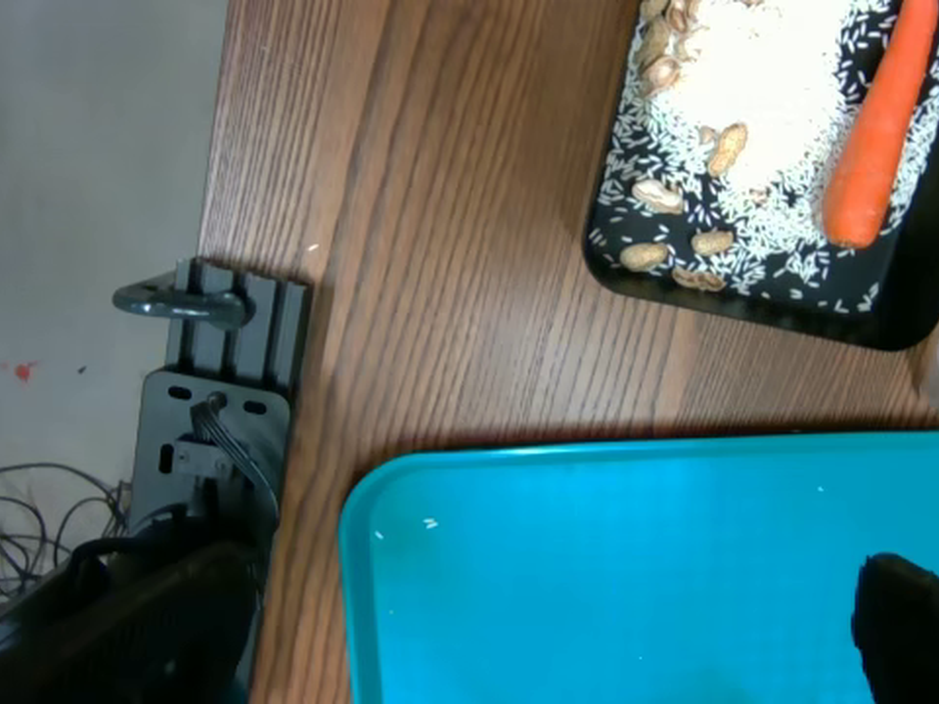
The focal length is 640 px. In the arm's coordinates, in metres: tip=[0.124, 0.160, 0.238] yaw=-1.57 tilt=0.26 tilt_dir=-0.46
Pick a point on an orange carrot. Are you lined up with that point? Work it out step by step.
Orange carrot: at (859, 188)
Where the gripper would land: (499, 312)
Gap right in the picture ≈ 0.175 m
Gap up in the picture ≈ 0.067 m
Picture right, in the arm's axes = (cos(yaw), sin(yaw)) = (cos(-1.57), sin(-1.57)) = (0.001, -1.000)
Picture up, in the arm's axes = (-sin(yaw), cos(yaw)) = (1.000, 0.001)
Move = gap right × picture right + gap up × picture up = 0.175 × (0.001, -1.000) + 0.067 × (1.000, 0.001) = (0.067, -0.175) m
Goal = tip + move = (0.124, 0.160) + (0.067, -0.175) = (0.191, -0.015) m
Length of the move = √(0.067² + (-0.175)²) = 0.187 m
Lined up (within 0.02 m)? 0.187 ≥ 0.02, so no
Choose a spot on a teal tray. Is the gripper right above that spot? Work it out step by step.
Teal tray: at (617, 573)
Where the gripper would land: (499, 312)
Gap right in the picture ≈ 0.069 m
Gap up in the picture ≈ -0.157 m
Picture right, in the arm's axes = (cos(yaw), sin(yaw)) = (cos(-1.57), sin(-1.57)) = (0.001, -1.000)
Picture up, in the arm's axes = (-sin(yaw), cos(yaw)) = (1.000, 0.001)
Move = gap right × picture right + gap up × picture up = 0.069 × (0.001, -1.000) + (-0.157) × (1.000, 0.001) = (-0.157, -0.069) m
Goal = tip + move = (0.124, 0.160) + (-0.157, -0.069) = (-0.033, 0.091) m
Length of the move = √((-0.157)² + (-0.069)²) = 0.171 m
Lined up (within 0.02 m)? 0.171 ≥ 0.02, so no
